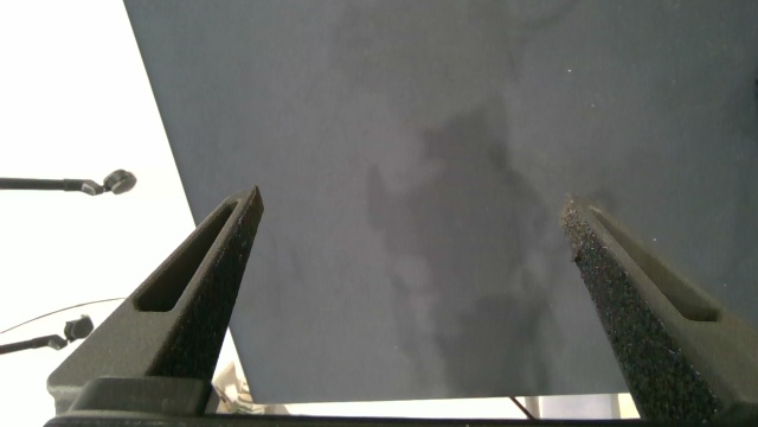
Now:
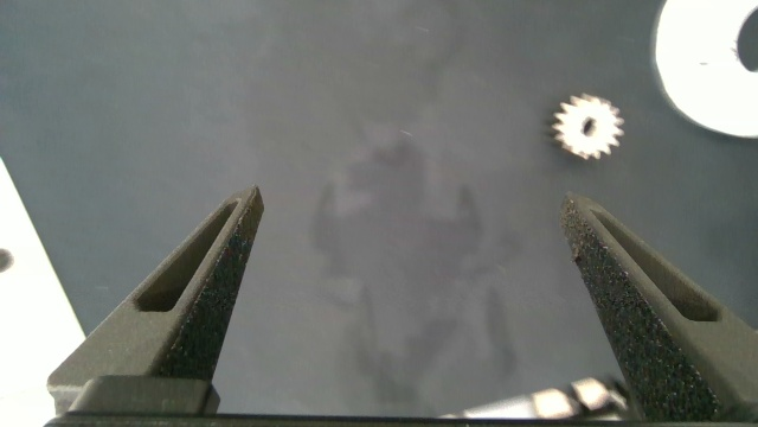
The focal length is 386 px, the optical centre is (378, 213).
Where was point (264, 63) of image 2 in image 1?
out of view
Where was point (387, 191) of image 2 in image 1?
[533, 138]
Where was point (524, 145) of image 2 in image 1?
[720, 96]
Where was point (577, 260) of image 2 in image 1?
on the gripper
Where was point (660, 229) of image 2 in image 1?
out of view
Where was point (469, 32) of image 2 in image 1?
out of view
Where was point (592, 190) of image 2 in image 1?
out of view
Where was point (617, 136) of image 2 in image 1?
out of view
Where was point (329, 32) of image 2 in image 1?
out of view
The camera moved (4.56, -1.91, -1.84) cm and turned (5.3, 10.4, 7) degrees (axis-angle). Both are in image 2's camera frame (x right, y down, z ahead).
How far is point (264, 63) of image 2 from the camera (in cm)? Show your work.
Match in image 1: out of view, so can't triangulate
Estimated depth ≈ 29.4 cm
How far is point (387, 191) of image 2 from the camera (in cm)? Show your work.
Match in image 1: (533, 138)
Lens distortion: small
Without the rotation = (533, 138) rotated by (-5.3, -10.4, -7) degrees = (448, 164)
Shift in x = 448 - 387 = 61 px
Pixels from centre = 448 - 378 = 70 px
Depth = (focal length · move right - pixels from centre · move ahead) / shift = (386 · 4.56 - 70 · (-1.84)) / 61 = (1760.16 - (-128.8)) / 61 = 1888.96 / 61 = 31.0 cm
